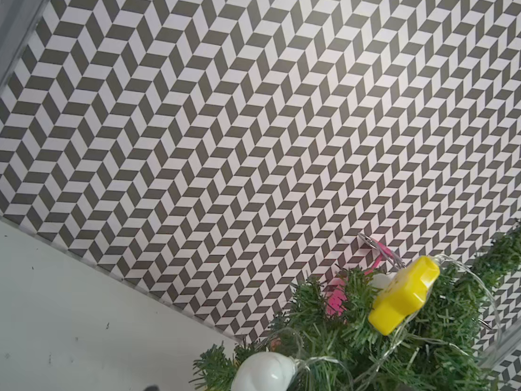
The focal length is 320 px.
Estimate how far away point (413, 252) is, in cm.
67.5
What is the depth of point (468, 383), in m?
0.21
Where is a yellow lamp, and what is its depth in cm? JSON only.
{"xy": [403, 295], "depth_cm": 20.1}
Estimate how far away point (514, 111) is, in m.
0.59
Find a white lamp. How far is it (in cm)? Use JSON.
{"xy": [263, 381], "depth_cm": 19.0}
